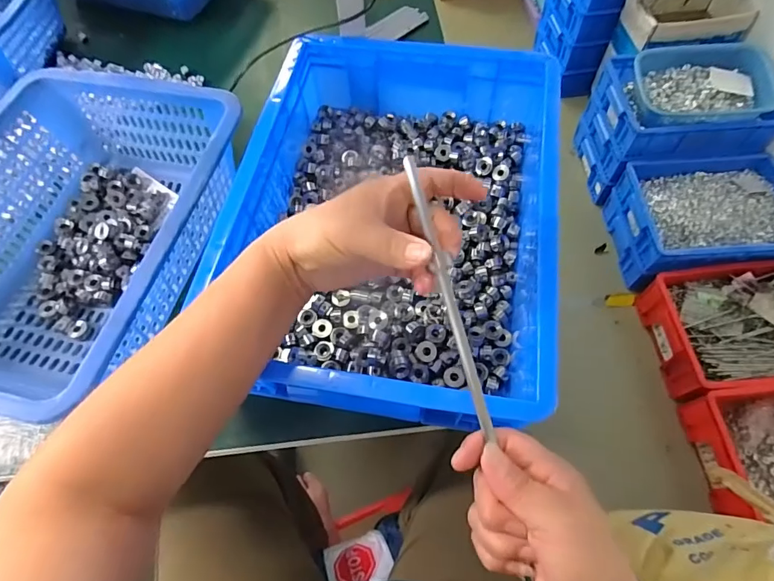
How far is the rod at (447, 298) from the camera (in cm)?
30.4
